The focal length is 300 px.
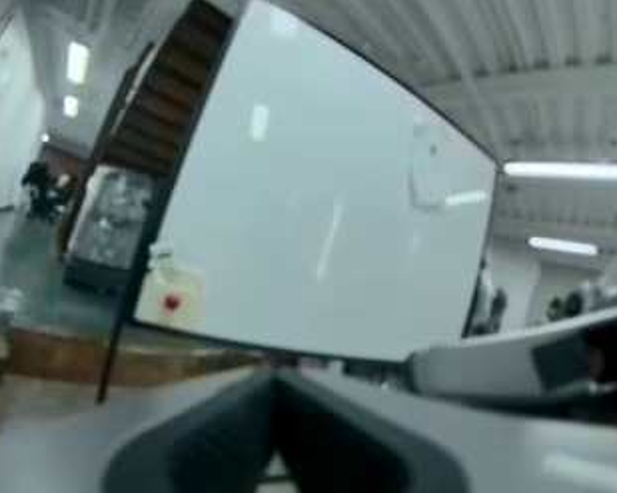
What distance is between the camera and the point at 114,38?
2.442 m

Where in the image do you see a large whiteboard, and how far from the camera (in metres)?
(310,210), 0.794 metres

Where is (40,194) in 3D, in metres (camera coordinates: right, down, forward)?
(-4.952, -0.900, 4.282)

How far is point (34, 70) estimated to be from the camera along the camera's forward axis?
8.603 ft

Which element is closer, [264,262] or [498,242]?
[264,262]

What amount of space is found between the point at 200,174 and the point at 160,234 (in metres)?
0.165

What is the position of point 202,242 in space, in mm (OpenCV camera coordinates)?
(-243, -7, 665)

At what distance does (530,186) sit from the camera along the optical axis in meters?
3.702

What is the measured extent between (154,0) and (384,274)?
269.4cm

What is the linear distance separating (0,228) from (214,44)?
146.14 inches

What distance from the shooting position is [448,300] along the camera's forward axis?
113.2 centimetres

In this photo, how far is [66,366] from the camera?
4.365 feet

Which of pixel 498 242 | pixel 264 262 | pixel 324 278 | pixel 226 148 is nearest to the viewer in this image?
pixel 226 148

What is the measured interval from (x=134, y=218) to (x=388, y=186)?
2.371 m

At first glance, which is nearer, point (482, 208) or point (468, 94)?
point (482, 208)

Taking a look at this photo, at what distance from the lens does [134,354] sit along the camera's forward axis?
62.19 inches

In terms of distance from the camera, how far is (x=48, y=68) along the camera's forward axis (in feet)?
10.020

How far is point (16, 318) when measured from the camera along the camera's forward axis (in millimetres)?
1201
